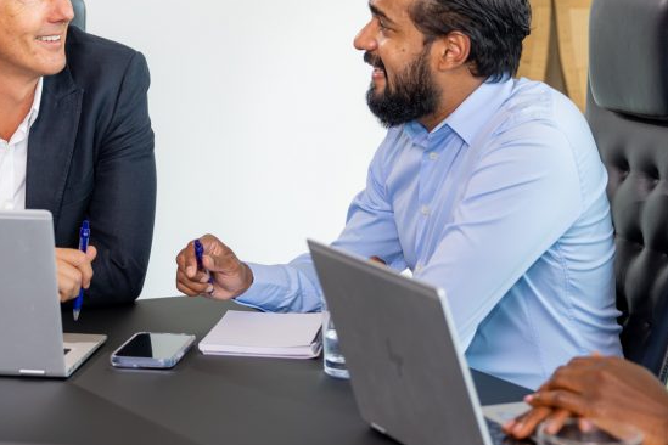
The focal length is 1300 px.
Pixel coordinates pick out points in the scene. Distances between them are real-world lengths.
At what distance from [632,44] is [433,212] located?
424mm

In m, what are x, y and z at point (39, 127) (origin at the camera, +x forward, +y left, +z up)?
(2.35, 0.54, 0.18)

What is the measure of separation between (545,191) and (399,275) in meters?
0.80

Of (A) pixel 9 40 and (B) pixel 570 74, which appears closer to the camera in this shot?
(A) pixel 9 40

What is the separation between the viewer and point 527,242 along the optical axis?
199 centimetres

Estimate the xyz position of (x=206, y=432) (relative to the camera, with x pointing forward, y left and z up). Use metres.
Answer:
(1.49, 0.15, -0.24)

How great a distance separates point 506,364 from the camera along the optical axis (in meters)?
2.10

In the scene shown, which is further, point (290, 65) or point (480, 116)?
point (290, 65)

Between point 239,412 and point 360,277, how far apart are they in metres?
0.31

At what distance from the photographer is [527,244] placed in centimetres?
199

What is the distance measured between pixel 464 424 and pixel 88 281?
897 millimetres

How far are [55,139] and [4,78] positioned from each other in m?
0.18

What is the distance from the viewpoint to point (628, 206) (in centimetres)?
224

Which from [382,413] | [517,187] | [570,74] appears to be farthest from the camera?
[570,74]

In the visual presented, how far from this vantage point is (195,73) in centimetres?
402

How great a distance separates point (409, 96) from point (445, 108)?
2.9 inches

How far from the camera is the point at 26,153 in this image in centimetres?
237

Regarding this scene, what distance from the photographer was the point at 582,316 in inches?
82.4

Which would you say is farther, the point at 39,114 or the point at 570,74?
the point at 570,74

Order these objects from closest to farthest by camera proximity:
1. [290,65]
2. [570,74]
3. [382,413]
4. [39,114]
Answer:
[382,413], [39,114], [570,74], [290,65]

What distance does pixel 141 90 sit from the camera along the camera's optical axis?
247cm

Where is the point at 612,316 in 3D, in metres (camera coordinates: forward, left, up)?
(2.15, -0.45, -0.15)

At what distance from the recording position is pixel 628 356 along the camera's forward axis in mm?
2152
